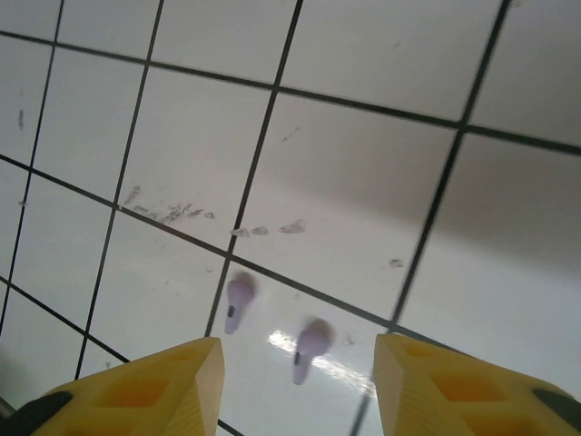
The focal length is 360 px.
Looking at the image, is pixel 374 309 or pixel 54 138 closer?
pixel 374 309

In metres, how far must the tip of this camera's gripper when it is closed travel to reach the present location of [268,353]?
0.119

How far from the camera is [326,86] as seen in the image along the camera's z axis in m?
0.188

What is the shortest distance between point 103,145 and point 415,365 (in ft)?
0.842

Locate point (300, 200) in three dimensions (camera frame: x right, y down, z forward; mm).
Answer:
(5, -12, 195)

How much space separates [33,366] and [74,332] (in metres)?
0.062

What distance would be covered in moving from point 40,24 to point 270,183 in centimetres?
24.3

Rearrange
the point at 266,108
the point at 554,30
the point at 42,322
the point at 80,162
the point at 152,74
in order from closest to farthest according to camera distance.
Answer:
1. the point at 554,30
2. the point at 266,108
3. the point at 152,74
4. the point at 80,162
5. the point at 42,322

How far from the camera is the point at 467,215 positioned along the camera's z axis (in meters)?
0.162

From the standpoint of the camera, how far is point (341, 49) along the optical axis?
18.5 cm

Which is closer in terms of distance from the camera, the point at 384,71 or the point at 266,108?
the point at 384,71

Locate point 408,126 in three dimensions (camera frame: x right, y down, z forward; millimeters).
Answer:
(57, -46, 172)

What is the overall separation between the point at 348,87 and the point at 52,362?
30.0 centimetres

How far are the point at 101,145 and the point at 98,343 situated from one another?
0.472 feet

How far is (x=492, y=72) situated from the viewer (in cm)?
15.8

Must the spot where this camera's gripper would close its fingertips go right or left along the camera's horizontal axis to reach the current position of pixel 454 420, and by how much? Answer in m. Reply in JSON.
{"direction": "right", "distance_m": 0.023}

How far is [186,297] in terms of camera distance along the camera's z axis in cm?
22.7

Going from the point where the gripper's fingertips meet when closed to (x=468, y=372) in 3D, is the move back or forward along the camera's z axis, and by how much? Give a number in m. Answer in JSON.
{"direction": "back", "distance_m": 0.024}

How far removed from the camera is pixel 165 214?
0.764 feet

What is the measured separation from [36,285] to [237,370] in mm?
193

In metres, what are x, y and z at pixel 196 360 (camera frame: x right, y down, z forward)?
(-0.020, 0.029, 0.076)

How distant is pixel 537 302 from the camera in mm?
152

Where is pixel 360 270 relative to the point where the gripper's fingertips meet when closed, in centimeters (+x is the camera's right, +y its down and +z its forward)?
(3.4, -1.0, 8.9)

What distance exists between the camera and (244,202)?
0.686 ft

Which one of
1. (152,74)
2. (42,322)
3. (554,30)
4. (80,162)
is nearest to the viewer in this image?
(554,30)

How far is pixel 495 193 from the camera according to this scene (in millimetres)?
158
